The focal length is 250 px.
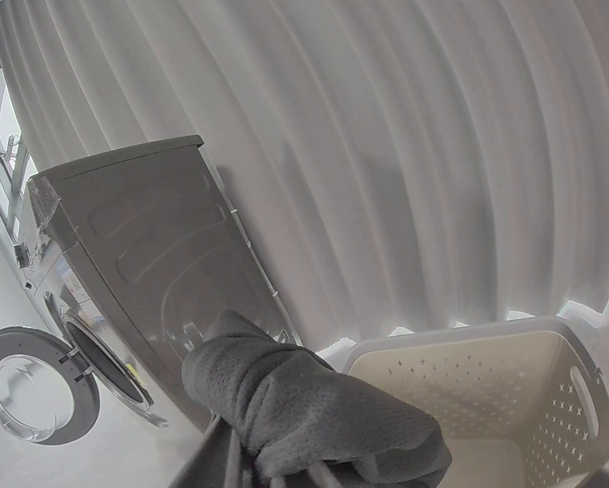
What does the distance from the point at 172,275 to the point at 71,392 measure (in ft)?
2.019

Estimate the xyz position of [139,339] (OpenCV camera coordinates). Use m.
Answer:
(-0.247, 0.144, 0.307)

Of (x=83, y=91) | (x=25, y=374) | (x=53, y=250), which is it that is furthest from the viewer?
(x=83, y=91)

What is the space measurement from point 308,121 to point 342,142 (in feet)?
0.357

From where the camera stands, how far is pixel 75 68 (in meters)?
0.623

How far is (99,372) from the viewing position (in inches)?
20.12

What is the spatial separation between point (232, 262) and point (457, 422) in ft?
2.002

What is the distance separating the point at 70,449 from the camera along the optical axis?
624mm

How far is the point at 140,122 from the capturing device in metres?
0.670

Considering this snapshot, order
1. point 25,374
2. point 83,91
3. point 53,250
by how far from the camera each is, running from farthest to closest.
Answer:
point 83,91
point 25,374
point 53,250

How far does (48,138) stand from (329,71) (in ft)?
4.656

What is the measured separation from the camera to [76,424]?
46.0cm

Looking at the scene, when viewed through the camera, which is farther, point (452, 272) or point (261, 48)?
point (452, 272)

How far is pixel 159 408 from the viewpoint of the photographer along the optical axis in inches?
15.10

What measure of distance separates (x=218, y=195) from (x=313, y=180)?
0.246 metres

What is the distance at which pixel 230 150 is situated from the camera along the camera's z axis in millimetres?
691

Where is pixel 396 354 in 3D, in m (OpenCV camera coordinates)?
(0.164, 0.183, 0.402)

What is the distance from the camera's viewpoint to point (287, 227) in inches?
31.12

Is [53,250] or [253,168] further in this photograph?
[253,168]

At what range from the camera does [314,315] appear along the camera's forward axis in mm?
876

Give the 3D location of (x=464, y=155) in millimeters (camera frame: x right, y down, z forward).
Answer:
(379, -209, 544)

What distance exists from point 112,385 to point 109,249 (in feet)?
1.703
